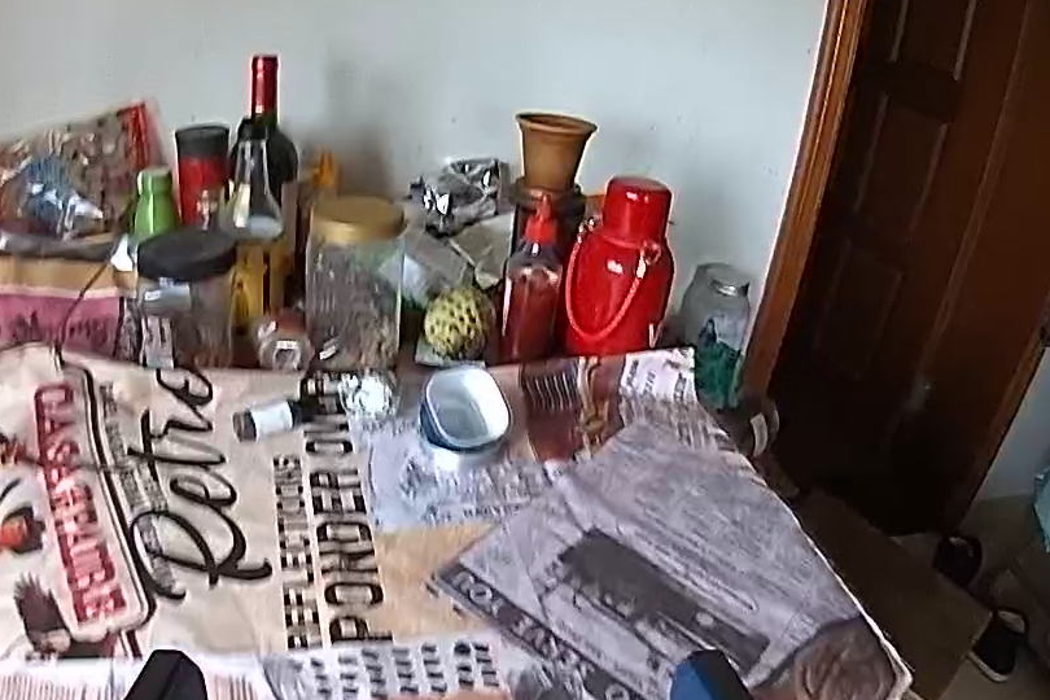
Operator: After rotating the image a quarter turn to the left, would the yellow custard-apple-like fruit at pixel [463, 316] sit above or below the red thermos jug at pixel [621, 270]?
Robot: Below.
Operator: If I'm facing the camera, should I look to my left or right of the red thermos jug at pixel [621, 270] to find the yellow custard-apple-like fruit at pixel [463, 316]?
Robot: Right.
